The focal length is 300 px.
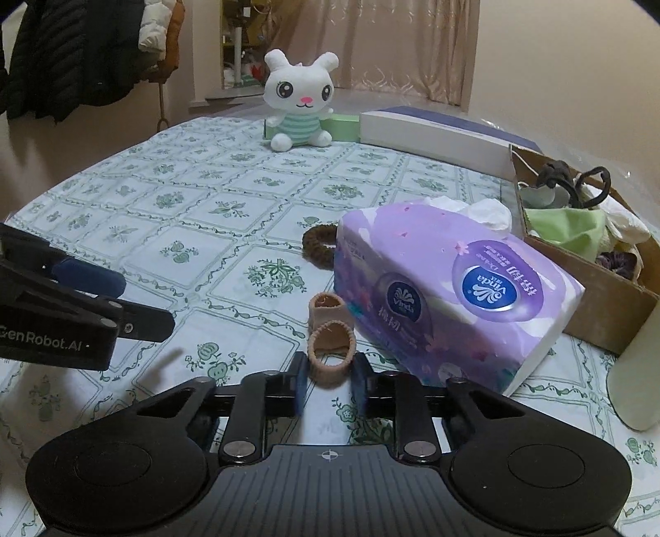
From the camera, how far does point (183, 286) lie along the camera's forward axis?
0.22 m

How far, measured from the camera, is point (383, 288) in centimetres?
16.4

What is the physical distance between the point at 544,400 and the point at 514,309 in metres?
0.09

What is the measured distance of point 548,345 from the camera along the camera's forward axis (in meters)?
0.12

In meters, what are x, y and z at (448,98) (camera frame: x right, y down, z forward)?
(0.744, -1.167, 1.555)

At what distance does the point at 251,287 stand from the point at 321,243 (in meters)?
0.07

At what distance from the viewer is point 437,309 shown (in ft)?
0.43

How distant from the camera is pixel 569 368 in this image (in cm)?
16.2

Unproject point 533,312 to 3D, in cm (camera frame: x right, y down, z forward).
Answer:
(8.7, 1.1, 11.0)

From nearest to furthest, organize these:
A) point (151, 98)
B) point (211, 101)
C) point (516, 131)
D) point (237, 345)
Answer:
point (237, 345), point (516, 131), point (151, 98), point (211, 101)

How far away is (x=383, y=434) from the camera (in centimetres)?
13.9

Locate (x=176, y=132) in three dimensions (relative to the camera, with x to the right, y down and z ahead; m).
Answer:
(-0.359, -0.361, 0.597)

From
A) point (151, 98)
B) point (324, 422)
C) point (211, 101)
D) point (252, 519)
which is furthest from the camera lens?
point (211, 101)

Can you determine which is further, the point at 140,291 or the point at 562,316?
the point at 140,291

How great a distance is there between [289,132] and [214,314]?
40.4cm

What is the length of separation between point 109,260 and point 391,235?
0.836 feet

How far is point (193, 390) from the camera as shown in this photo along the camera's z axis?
8.1cm

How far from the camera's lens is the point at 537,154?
37.2cm

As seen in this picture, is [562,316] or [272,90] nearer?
[562,316]

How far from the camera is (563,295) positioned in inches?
4.74

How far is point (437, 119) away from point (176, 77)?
4.994ft

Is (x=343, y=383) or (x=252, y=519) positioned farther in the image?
(x=343, y=383)

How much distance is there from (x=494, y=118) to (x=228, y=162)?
116.1 centimetres
